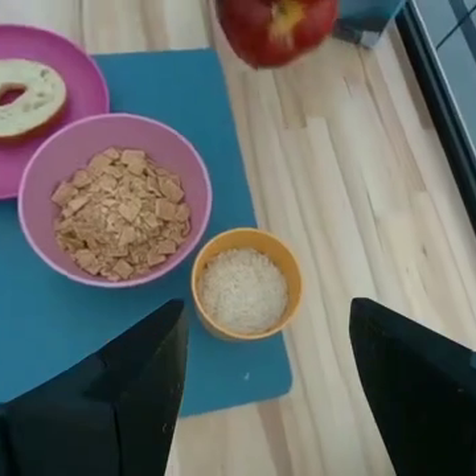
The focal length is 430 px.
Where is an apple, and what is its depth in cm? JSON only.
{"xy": [277, 28], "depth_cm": 25.2}
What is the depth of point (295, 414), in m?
0.374
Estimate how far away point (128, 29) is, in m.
0.489
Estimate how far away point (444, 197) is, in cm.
47.1
